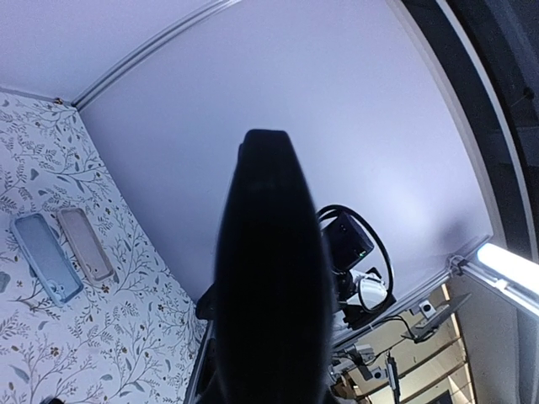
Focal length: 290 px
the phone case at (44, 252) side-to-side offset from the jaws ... left by 14 inches
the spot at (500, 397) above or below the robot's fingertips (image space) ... below
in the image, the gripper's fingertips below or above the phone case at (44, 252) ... below
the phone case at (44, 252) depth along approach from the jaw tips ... 8 inches
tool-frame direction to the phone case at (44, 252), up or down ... down
